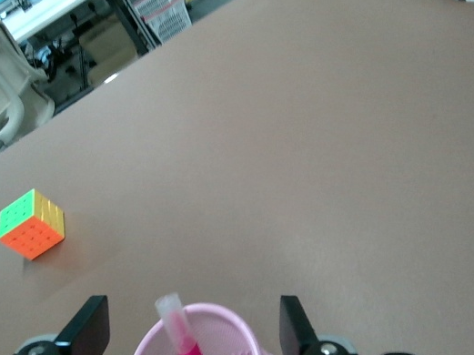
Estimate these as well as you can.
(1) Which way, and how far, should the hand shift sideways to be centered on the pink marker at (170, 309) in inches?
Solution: 0.7 in left or so.
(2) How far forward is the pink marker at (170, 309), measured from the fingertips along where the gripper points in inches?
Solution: Still 2.2 in.
